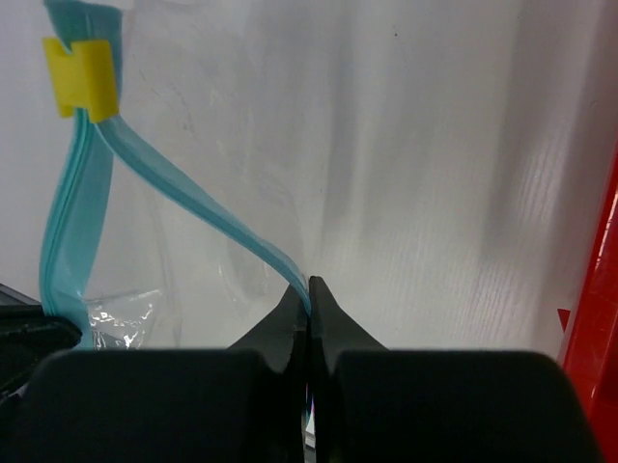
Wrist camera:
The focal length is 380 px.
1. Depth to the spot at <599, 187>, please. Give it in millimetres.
About 195 millimetres from the camera.
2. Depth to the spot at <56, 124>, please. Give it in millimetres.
About 370 millimetres from the camera.
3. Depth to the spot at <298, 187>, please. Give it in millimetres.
About 272 millimetres from the camera.
